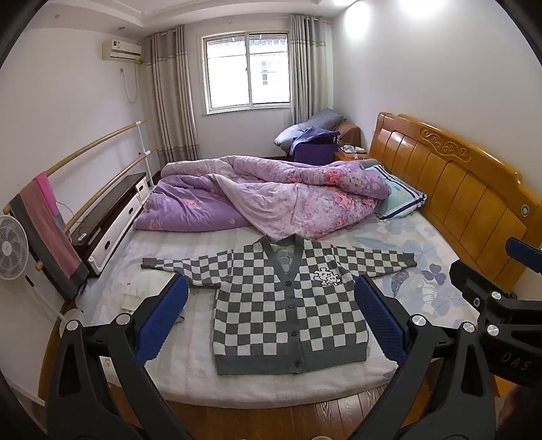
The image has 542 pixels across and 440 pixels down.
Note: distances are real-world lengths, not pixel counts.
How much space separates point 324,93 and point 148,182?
10.277 feet

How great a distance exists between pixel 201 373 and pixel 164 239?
80.2 cm

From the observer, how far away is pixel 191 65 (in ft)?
8.153

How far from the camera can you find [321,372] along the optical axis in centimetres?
51.9

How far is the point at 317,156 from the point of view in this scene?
2.378 metres

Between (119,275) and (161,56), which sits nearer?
(119,275)

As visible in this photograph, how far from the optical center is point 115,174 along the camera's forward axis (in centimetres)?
215.2

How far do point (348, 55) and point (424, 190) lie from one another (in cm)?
221.7

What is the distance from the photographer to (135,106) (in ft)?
8.029

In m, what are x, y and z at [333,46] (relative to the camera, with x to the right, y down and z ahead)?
(1.003, -2.788, 2.365)

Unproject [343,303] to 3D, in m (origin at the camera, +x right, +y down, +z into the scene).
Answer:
(0.280, 0.326, 0.729)

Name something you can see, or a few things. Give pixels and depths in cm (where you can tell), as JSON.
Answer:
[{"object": "low cabinet", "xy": [112, 217], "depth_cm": 170.5}, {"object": "fan", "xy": [10, 250]}, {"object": "pillow", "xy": [400, 200], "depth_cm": 119.1}, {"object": "grey-and-white checked cardigan", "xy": [288, 305], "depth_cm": 74.7}, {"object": "purple floral quilt", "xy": [271, 196], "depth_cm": 120.0}, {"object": "wooden headboard", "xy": [457, 190]}]

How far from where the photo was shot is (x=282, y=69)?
275.6 centimetres

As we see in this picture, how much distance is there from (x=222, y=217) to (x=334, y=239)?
0.640 m

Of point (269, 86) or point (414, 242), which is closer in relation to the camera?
point (414, 242)

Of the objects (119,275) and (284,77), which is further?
(284,77)

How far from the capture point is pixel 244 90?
9.689 ft

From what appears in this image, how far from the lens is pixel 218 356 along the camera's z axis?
1.851 ft
